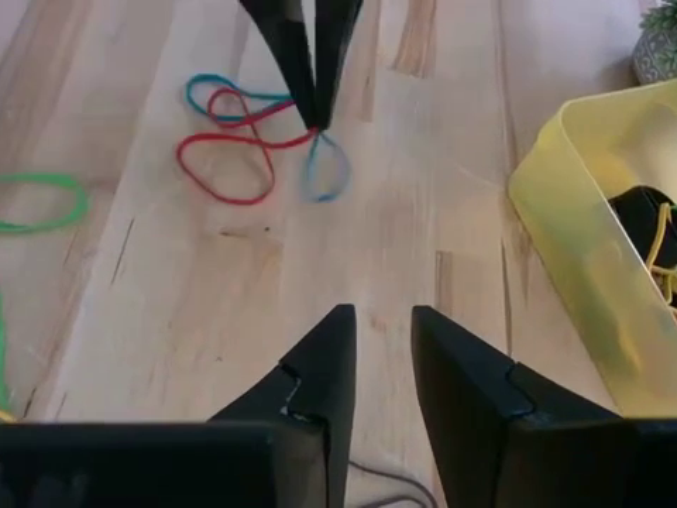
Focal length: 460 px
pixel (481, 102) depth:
12.6in
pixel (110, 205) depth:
9.3in
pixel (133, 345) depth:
8.5in
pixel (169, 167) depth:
9.9in
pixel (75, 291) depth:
8.6in
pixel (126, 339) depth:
8.5in
